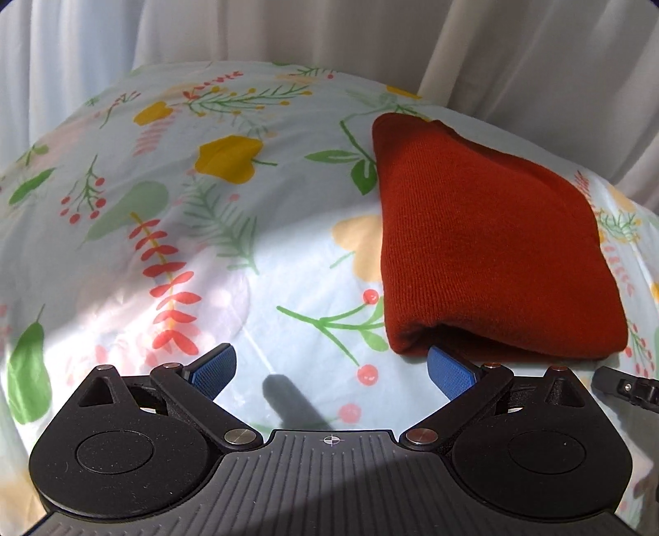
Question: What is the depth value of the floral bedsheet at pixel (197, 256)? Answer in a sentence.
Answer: The floral bedsheet at pixel (197, 256) has a depth from the camera of 21.2 cm.

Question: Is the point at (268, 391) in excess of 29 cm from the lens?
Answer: no

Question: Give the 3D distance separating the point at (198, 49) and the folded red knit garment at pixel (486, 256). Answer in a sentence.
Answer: As the crow flies, the point at (198, 49) to the folded red knit garment at pixel (486, 256) is 61.4 cm.

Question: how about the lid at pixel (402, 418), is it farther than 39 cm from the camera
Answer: I don't see the lid anywhere in the frame.

